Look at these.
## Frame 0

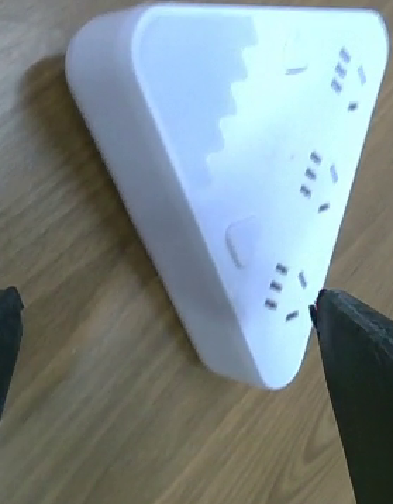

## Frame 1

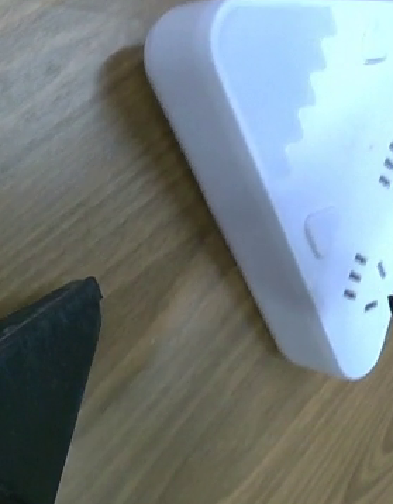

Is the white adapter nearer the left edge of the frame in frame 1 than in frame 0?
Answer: no
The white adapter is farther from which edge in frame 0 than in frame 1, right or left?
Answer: right
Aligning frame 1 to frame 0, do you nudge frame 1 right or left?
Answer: left
